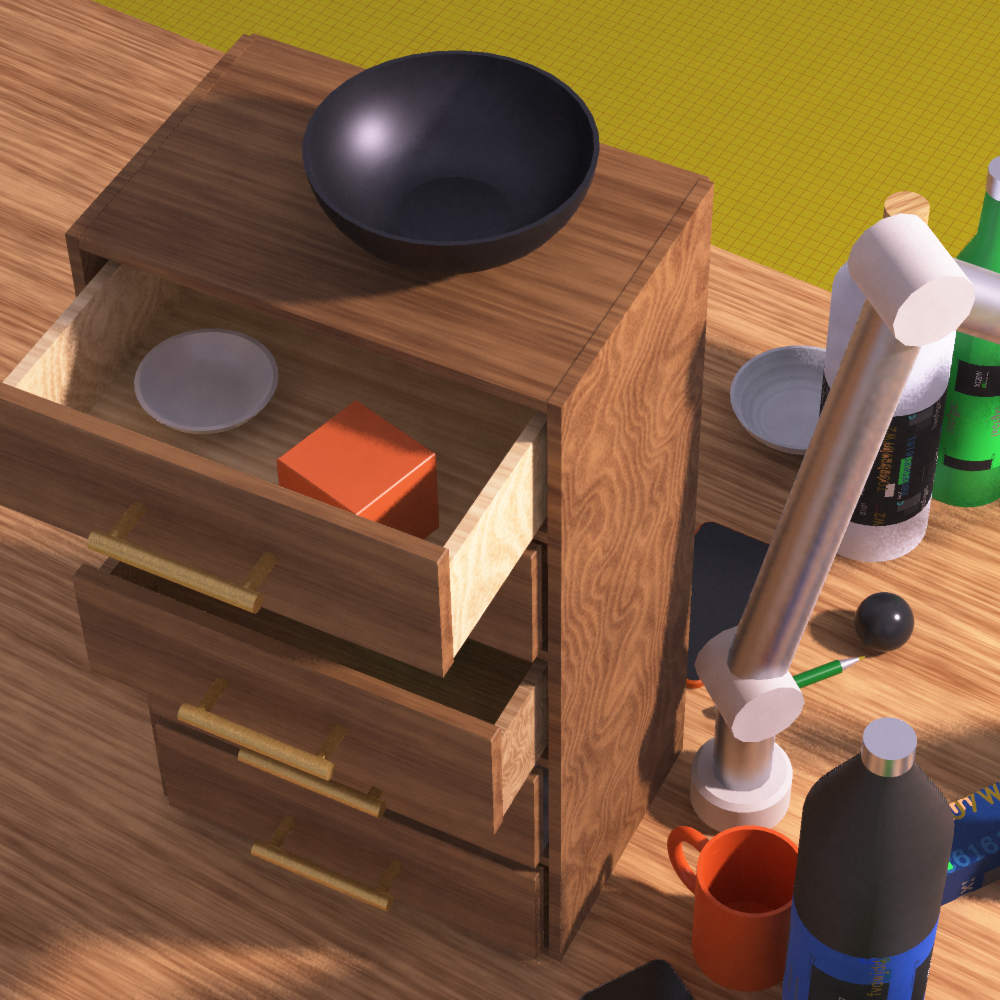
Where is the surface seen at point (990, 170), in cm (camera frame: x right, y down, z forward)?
(33.3, -22.4, 188.5)

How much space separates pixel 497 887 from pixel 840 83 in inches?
79.75

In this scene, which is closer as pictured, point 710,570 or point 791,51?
point 710,570

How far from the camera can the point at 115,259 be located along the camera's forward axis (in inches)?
60.02

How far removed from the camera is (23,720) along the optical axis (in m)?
1.961

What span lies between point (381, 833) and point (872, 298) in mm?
486

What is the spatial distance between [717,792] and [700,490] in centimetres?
30.9

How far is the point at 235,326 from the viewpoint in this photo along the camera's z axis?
162.1 centimetres

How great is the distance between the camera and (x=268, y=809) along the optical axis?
183.8cm

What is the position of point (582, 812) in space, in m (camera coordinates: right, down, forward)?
(0.052, 0.196, 1.744)

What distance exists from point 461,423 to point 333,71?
0.744ft

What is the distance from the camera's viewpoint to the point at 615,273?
1501 millimetres

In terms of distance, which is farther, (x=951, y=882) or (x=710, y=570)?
(x=710, y=570)

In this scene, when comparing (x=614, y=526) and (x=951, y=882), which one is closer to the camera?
(x=614, y=526)

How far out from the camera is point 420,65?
60.81 inches

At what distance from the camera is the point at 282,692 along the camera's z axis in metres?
1.627

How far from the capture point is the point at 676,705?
73.90 inches
